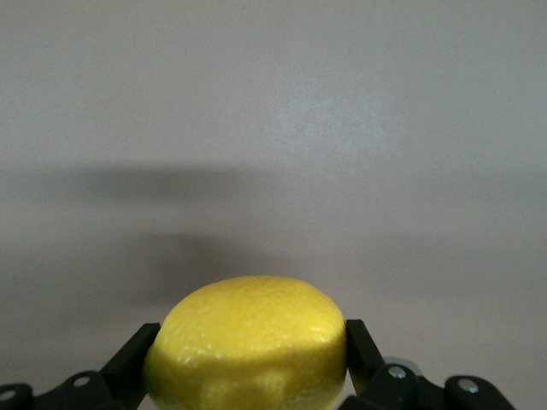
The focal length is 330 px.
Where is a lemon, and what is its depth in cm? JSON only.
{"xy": [251, 342], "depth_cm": 11.9}
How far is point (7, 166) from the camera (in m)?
0.26
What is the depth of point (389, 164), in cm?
27.9
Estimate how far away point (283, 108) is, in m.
0.27
